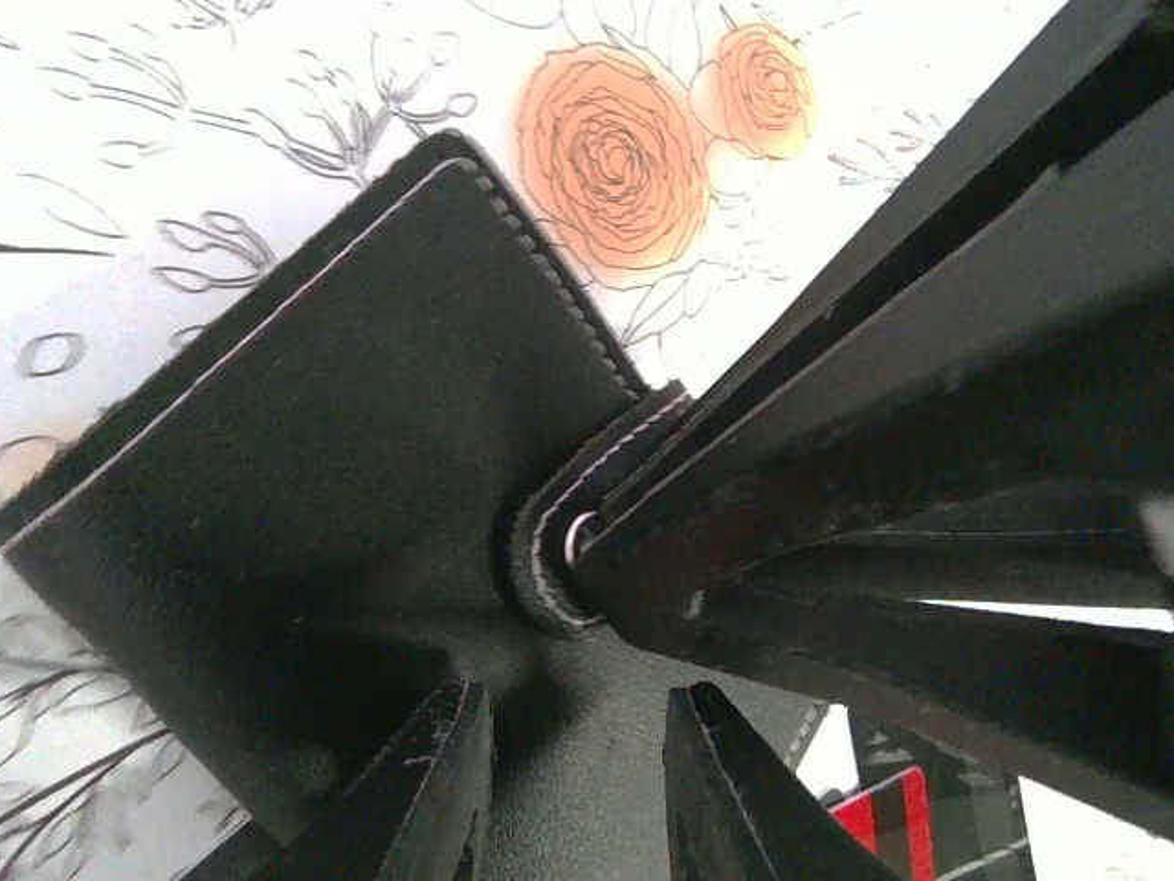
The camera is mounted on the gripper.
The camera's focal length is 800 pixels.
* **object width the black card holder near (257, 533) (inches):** 2.7
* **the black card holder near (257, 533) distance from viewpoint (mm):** 86
